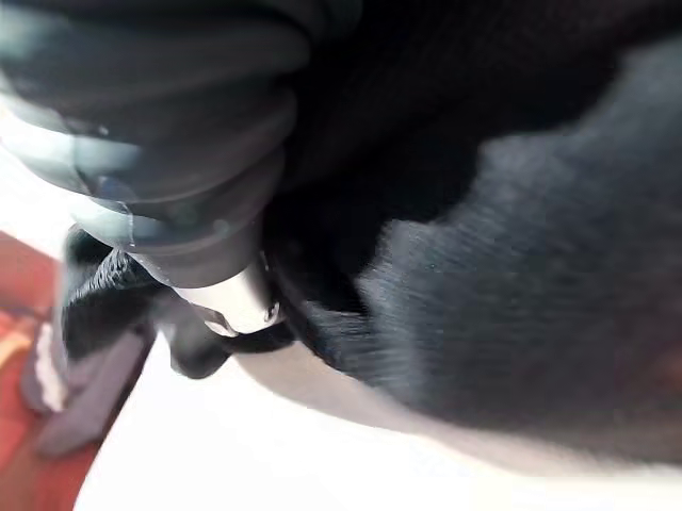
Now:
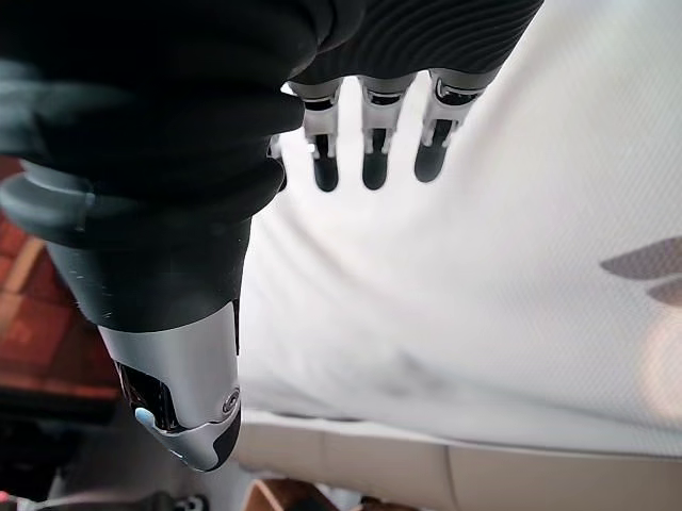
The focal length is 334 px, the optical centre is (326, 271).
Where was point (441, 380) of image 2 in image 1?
out of view
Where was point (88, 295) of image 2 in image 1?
on the gripper
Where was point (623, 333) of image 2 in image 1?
out of view
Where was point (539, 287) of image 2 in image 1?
out of view
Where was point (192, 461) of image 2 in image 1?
on the gripper
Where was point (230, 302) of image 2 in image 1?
on the gripper
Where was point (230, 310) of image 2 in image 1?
on the gripper
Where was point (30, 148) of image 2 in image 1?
on the gripper
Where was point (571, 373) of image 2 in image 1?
out of view
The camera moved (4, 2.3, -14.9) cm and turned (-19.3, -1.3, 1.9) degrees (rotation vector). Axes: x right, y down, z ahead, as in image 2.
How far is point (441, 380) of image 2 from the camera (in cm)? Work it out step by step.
In image 1: out of view, so can't triangulate
Estimated depth ≈ 25.3 cm
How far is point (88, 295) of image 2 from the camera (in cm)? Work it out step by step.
In image 1: it moves with the camera, so can't triangulate
Estimated depth ≈ 6.0 cm
